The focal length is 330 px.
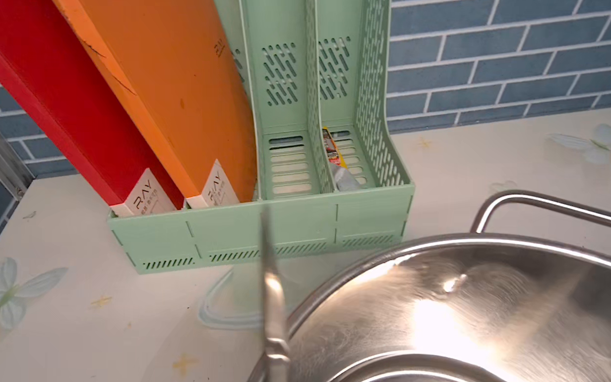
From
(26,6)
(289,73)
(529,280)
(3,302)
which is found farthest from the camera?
(289,73)

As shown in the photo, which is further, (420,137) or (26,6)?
(420,137)

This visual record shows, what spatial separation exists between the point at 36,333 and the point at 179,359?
0.17 m

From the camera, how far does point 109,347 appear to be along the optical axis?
0.33 meters

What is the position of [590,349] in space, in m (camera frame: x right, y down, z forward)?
(0.161, 0.084, 0.189)

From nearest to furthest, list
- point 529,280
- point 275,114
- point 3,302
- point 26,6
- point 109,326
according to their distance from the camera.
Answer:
1. point 529,280
2. point 26,6
3. point 109,326
4. point 3,302
5. point 275,114

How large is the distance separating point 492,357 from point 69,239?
1.651 feet

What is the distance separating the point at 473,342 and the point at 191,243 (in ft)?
0.94

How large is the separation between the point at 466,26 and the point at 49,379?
2.186 ft

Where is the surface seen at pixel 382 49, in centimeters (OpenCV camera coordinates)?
(9.0, -15.4, 41.8)

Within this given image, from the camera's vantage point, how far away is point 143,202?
0.36m

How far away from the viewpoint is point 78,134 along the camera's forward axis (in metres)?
0.30

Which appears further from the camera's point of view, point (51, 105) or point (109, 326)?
point (109, 326)

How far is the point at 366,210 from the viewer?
1.206 feet

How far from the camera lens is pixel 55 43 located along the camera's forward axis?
11.45 inches

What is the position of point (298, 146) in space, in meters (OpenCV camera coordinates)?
(-0.013, -0.064, 0.556)

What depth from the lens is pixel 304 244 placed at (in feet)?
1.28

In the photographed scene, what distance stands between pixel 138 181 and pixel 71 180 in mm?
265

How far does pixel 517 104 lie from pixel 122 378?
27.32 inches

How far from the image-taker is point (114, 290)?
1.228 feet

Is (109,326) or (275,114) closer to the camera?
(109,326)

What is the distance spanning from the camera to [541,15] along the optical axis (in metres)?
0.53

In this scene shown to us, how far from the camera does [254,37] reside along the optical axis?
0.49 m
